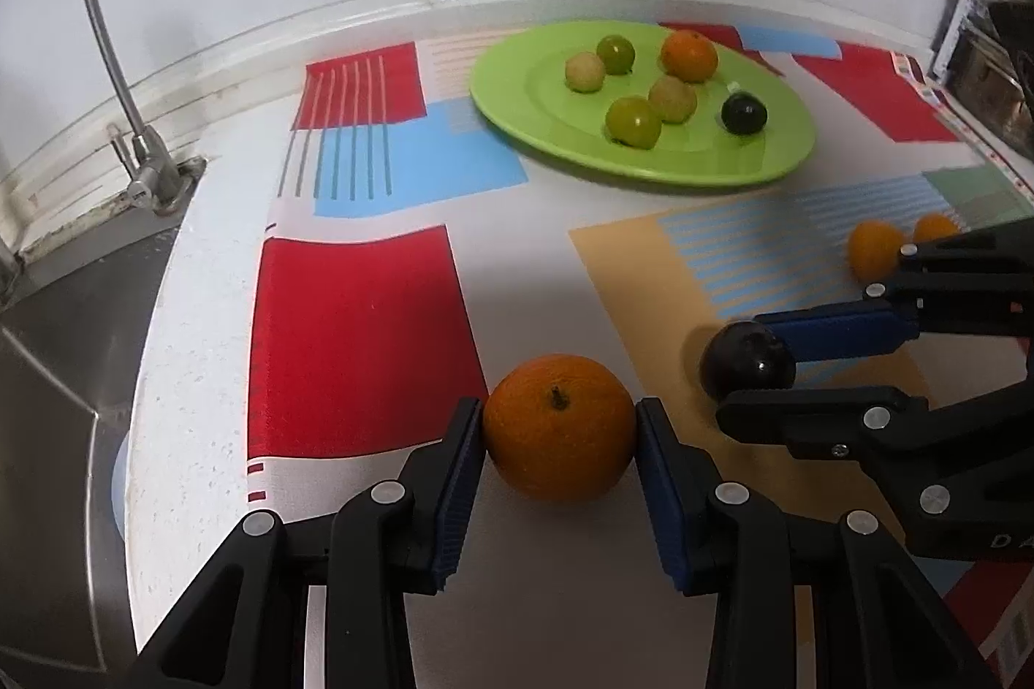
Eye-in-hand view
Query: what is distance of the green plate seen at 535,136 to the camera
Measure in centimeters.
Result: 20.3
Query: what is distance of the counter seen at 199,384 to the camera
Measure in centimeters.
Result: 13.6
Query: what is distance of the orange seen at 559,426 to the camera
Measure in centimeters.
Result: 9.7
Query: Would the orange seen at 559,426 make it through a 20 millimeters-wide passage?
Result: No
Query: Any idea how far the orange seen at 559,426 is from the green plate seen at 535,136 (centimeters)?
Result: 14.9
